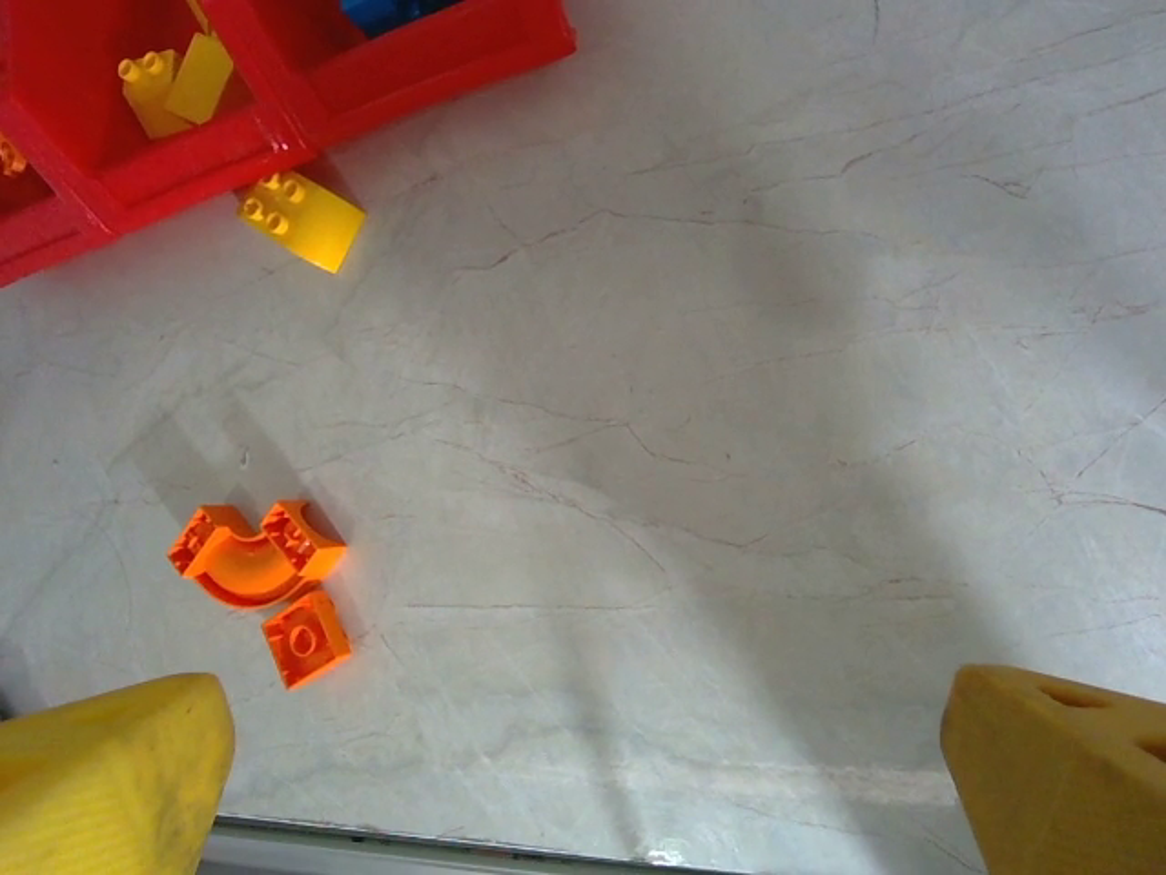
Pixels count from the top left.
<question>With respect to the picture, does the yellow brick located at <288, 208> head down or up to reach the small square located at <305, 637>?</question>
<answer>down</answer>
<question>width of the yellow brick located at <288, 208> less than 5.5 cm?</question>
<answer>yes</answer>
